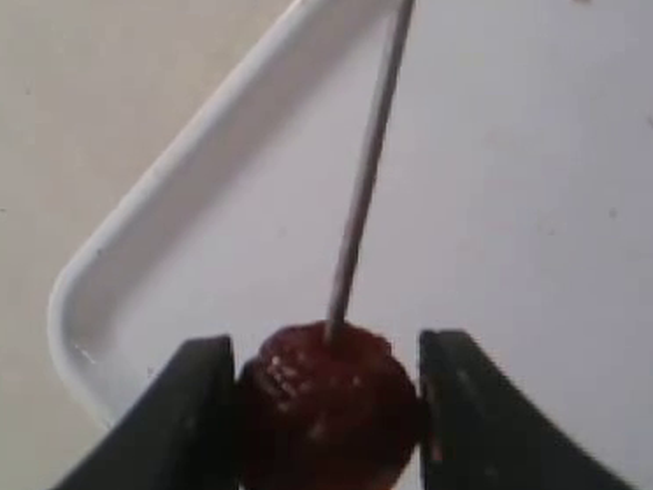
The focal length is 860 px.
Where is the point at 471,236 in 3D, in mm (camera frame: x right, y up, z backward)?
(40, 3, -240)

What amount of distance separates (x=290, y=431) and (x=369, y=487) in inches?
0.51

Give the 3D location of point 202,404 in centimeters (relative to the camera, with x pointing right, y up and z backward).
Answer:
(-1.4, -1.8, -9.9)

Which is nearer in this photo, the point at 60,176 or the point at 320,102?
the point at 320,102

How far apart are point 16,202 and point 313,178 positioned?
4.22 inches

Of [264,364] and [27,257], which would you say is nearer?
[264,364]

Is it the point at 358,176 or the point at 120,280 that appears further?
the point at 120,280

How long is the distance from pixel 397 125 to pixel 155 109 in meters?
0.08

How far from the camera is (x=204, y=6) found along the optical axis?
25.4 cm

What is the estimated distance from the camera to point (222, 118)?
25.5cm

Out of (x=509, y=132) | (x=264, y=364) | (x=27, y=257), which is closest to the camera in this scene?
(x=264, y=364)

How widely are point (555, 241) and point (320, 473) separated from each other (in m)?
0.14

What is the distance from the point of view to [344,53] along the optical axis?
0.791ft

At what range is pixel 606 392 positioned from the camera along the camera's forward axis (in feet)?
0.77

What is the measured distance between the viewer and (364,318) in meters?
0.26

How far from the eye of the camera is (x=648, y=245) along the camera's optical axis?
0.23 m

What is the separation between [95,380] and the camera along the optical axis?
286mm

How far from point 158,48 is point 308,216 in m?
0.07

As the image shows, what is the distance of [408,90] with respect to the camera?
23.8 centimetres

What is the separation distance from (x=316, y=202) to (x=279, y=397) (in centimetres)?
14.2

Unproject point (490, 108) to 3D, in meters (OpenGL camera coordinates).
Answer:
(0.044, 0.037, -0.231)

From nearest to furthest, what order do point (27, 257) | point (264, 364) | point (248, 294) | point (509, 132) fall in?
point (264, 364), point (509, 132), point (248, 294), point (27, 257)

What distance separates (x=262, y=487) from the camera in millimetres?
115
